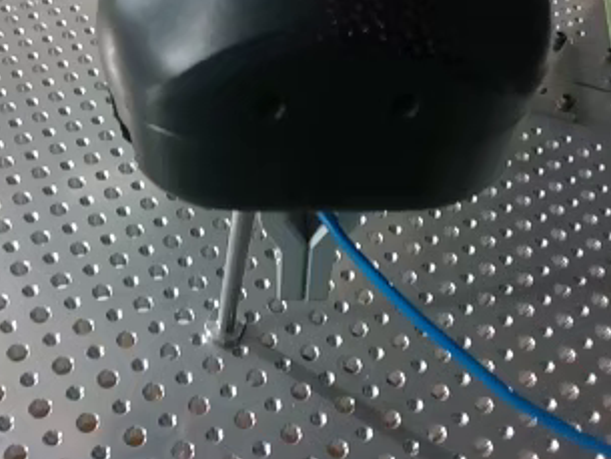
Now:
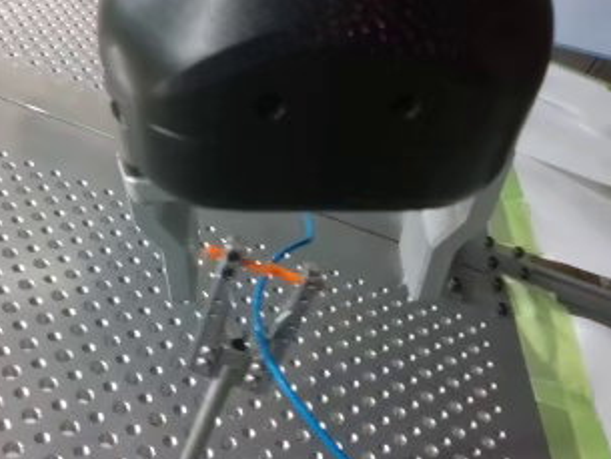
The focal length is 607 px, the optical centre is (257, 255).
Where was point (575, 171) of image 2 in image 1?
out of view
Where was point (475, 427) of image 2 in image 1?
[582, 255]
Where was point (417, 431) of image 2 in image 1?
[510, 260]
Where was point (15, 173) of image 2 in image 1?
[62, 16]
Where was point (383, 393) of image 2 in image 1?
[470, 223]
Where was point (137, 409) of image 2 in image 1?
[192, 242]
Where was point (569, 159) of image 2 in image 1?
out of view
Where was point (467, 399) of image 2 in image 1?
[574, 226]
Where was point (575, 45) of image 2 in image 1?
out of view
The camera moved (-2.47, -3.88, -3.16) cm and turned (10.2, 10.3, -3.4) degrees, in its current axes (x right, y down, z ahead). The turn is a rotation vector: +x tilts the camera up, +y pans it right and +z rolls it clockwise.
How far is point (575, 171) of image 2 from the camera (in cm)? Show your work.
In image 1: out of view, so can't triangulate
Depth by eye ≈ 74.4 cm
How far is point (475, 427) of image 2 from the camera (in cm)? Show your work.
In image 1: (582, 255)
Lens distortion: small
Without the rotation = (582, 255) rotated by (-10.2, -10.3, 3.4) degrees = (453, 376)
Parallax in y = 376 - 427 = -51 px
Pixels from centre = 376 - 255 = 121 px
Depth = (focal length · move down - pixels from centre · move ahead) / parallax = (607 · (-3.88) - 121 · (-3.16)) / (-51) = (-2355.16 - (-382.36)) / (-51) = -1972.8 / (-51) = 38.7 cm
